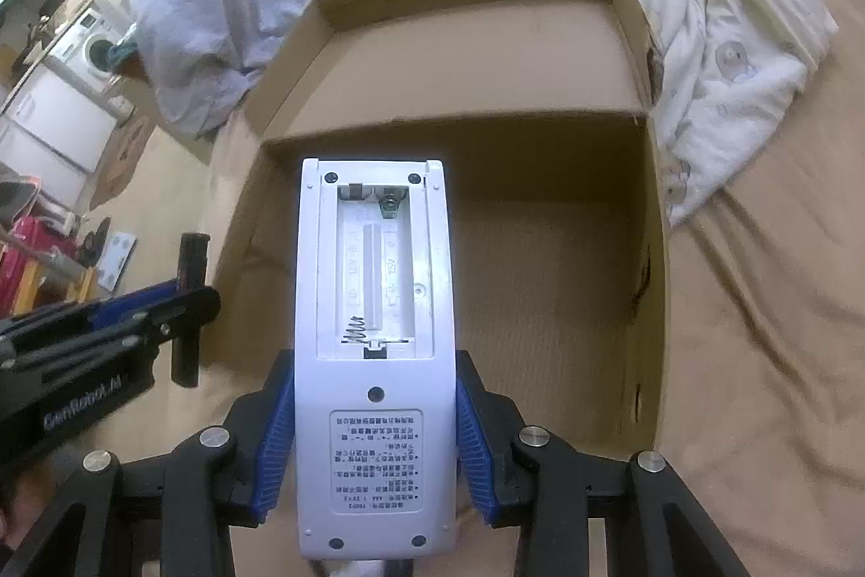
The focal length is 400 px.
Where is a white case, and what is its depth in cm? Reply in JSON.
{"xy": [373, 279], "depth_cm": 10.9}
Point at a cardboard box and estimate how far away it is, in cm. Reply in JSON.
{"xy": [503, 67], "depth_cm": 24.0}
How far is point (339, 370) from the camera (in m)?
0.102
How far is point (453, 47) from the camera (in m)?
0.275
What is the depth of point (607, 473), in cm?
6.5
